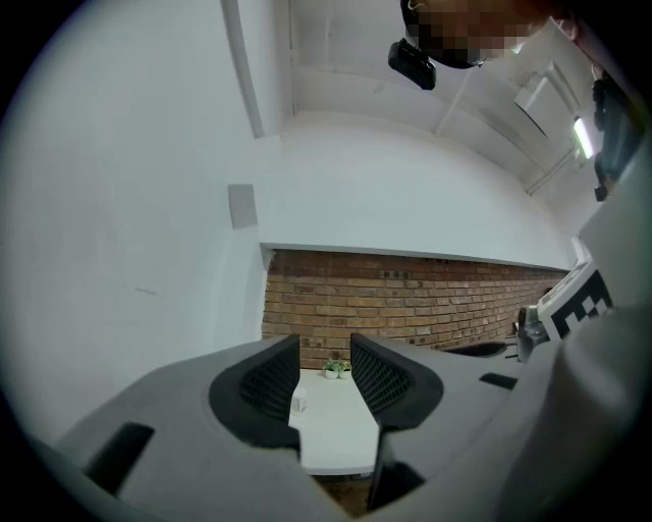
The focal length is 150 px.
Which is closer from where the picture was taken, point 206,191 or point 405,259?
point 206,191

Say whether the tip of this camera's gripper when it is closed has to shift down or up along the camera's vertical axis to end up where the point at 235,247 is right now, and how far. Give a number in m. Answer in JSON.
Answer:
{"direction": "up", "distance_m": 0.120}

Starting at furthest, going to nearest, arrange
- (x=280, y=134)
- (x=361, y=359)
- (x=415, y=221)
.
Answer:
(x=280, y=134) → (x=415, y=221) → (x=361, y=359)

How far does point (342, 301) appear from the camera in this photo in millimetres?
855

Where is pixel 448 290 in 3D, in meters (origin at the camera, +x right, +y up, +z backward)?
(0.856, -0.208, -0.894)

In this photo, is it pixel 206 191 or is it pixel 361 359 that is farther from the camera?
pixel 206 191

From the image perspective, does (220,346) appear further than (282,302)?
No

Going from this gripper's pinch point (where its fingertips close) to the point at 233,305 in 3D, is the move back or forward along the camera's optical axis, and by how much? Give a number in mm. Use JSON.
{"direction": "forward", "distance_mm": 519}

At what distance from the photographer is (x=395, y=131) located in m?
1.293

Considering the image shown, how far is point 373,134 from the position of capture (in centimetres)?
121.4

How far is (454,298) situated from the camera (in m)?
0.874

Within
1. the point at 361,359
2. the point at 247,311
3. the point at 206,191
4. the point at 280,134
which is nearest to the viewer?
the point at 361,359

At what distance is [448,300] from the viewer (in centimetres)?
87.0

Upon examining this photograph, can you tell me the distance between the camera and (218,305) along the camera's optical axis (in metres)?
0.620

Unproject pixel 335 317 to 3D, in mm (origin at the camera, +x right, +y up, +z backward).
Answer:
(56, -319, -822)

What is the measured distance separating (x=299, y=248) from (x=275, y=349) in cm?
77.6

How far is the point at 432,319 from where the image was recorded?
826 mm

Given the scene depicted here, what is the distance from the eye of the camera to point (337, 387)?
53.0 cm

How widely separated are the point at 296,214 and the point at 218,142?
1.794ft

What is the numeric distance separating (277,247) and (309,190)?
40.8cm

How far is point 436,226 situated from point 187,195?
1.312 meters

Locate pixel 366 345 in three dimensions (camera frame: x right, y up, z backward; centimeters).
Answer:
(2.7, -5.6, -9.2)

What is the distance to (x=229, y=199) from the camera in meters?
0.686

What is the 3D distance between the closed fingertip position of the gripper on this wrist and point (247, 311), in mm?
695

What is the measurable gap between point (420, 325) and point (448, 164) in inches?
61.49

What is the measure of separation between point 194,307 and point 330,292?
669mm

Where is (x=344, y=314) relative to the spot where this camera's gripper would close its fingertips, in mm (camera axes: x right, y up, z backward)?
(100, -251, -720)
